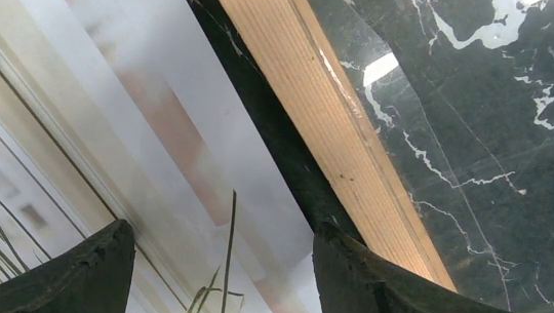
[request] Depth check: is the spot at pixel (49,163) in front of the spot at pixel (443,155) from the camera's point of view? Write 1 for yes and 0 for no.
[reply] 1
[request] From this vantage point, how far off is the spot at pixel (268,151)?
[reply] 140mm
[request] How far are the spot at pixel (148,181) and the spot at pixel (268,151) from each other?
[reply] 39mm
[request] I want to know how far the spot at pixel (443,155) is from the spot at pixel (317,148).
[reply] 45mm
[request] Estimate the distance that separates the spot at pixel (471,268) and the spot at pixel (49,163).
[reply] 156mm
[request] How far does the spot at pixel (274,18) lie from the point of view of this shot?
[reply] 122mm
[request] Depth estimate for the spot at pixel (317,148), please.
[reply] 139mm
